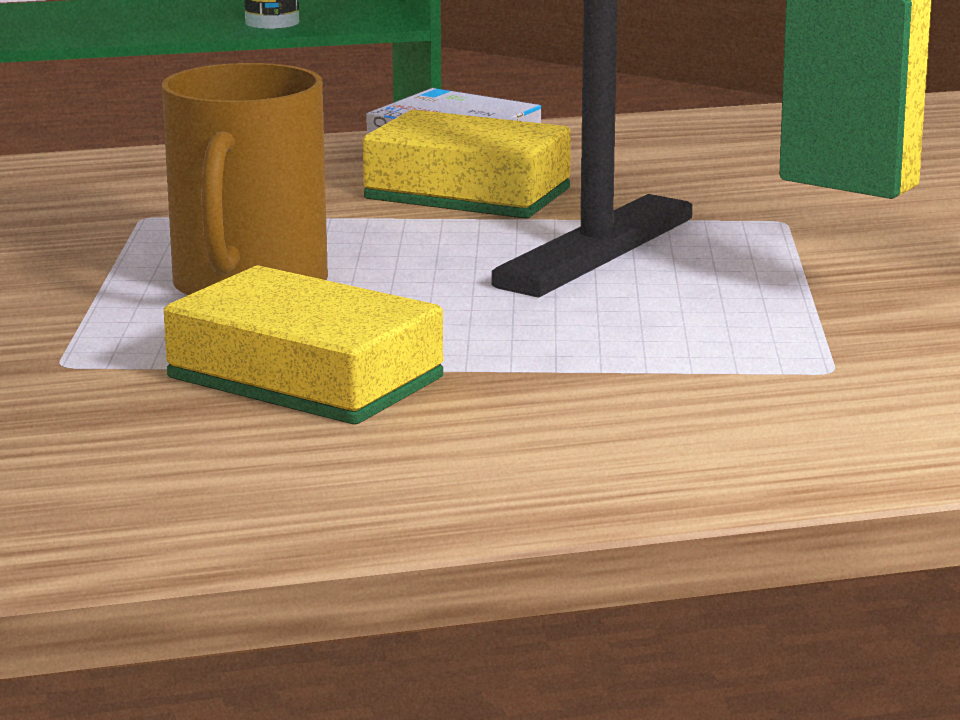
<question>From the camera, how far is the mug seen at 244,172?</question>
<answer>1.119 m</answer>
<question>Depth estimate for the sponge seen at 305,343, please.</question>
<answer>0.994 m</answer>
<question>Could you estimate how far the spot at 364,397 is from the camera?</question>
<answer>0.994 m</answer>
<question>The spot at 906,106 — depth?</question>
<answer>1.067 m</answer>
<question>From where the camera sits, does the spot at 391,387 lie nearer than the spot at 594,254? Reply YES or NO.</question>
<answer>YES</answer>
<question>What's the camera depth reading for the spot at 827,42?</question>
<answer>1.073 m</answer>
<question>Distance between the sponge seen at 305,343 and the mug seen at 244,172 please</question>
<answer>0.157 m</answer>
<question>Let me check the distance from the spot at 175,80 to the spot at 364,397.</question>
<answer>0.252 m</answer>
